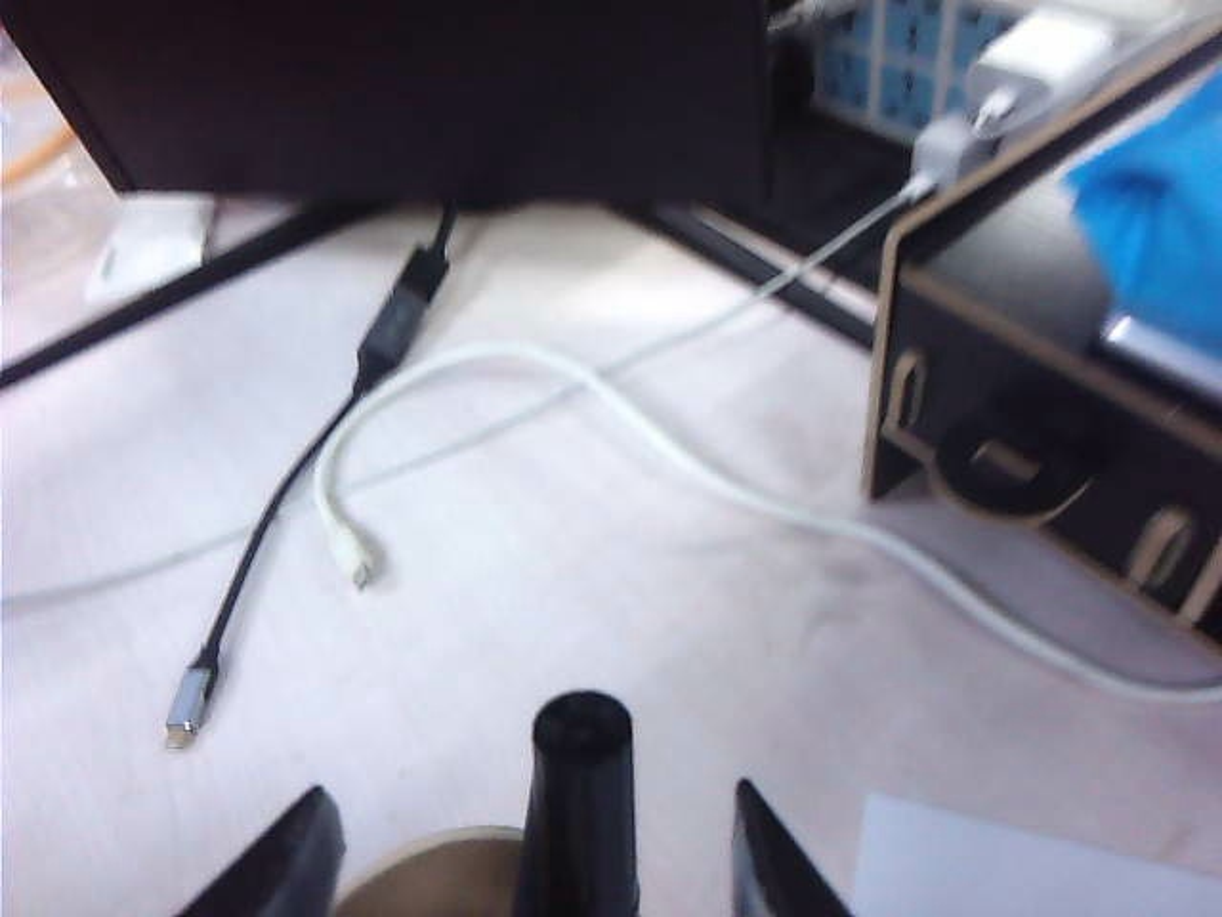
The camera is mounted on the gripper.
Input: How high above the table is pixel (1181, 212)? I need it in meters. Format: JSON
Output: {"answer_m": 0.145}
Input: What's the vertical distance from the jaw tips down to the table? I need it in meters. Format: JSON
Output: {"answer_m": 0.172}
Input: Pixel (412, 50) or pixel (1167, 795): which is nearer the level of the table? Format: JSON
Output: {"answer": "pixel (1167, 795)"}
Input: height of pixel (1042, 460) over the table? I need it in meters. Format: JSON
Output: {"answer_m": 0.075}
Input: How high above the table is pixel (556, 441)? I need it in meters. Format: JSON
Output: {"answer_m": 0.000}
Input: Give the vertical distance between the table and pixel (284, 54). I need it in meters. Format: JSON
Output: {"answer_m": 0.119}
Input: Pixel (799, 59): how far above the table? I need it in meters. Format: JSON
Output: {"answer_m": 0.029}
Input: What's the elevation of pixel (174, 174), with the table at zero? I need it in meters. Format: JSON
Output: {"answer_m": 0.057}
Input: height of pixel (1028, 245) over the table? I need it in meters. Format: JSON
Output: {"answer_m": 0.109}
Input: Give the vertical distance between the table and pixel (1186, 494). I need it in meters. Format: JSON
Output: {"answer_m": 0.086}
